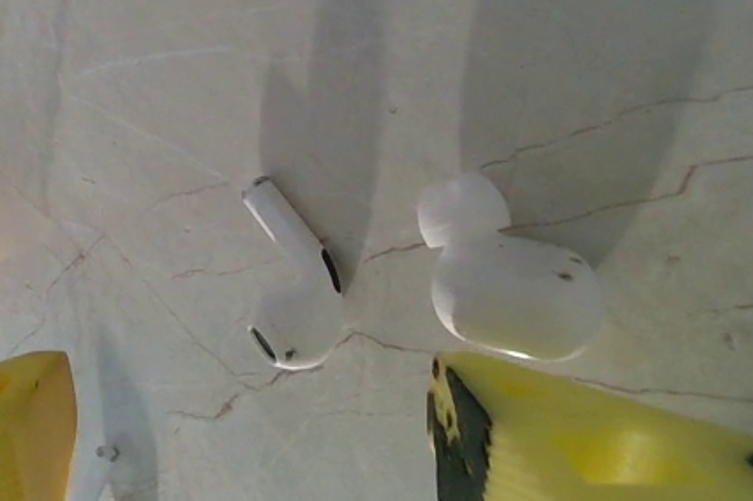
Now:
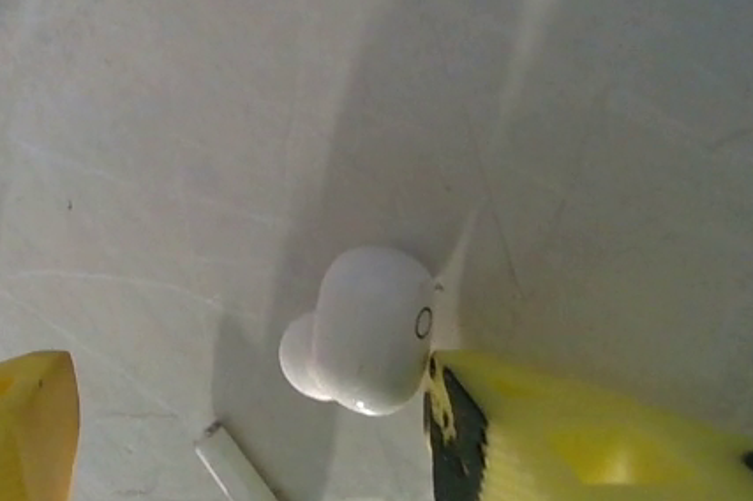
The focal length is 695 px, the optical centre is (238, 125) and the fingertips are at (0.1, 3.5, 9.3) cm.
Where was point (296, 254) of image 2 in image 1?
out of view
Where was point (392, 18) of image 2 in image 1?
out of view
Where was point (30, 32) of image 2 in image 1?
out of view
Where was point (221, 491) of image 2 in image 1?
[268, 238]
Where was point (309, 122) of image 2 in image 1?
out of view
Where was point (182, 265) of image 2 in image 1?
[230, 23]
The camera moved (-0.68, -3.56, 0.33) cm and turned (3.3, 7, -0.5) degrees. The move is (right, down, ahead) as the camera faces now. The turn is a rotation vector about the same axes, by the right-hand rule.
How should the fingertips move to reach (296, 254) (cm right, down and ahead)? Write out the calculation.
Same point in image 1: out of view, so can't triangulate
Depth by eye ≈ 10.6 cm
Right of the camera = (x − centre x) × depth / focal length = (296 − 238) × 10.6 / 695 = 0.9 cm
Down from the camera = (y − centre y) × depth / focal length = (254 − 125) × 10.6 / 695 = 2.0 cm
From the fingertips = (right, down, depth) − fingertips = (0.9, 2.0, 10.6) − (0.1, 3.5, 9.3) = (0.8, -1.5, 1.3) cm
Is that point where the fingertips would close? no
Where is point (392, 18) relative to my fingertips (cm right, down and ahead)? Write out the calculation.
Same point in image 1: out of view, so can't triangulate
Depth by eye ≈ 9.0 cm
Right of the camera = (x − centre x) × depth / focal length = (392 − 238) × 9.0 / 695 = 2.0 cm
Down from the camera = (y − centre y) × depth / focal length = (18 − 125) × 9.0 / 695 = -1.4 cm
From the fingertips = (right, down, depth) − fingertips = (2.0, -1.4, 9.0) − (0.1, 3.5, 9.3) = (1.9, -4.9, -0.3) cm
Is that point where the fingertips would close? no
